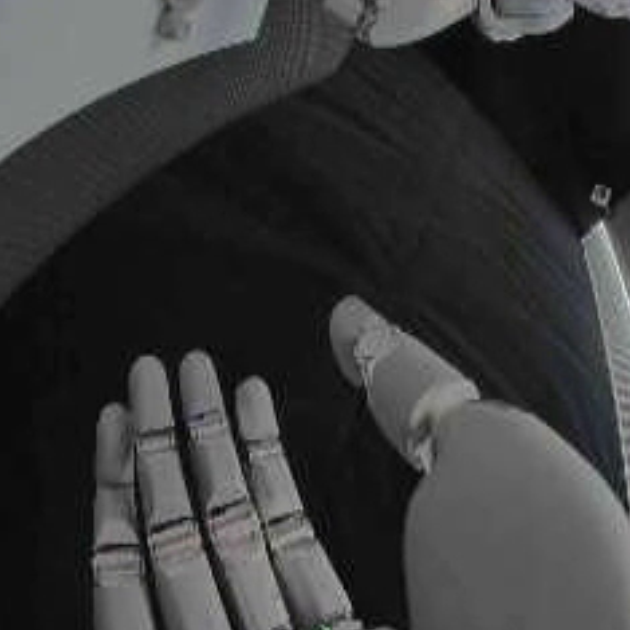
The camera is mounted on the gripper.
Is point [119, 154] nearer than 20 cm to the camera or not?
No
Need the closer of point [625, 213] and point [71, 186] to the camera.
Point [71, 186]
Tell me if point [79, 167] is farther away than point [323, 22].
No
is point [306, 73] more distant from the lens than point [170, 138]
Yes
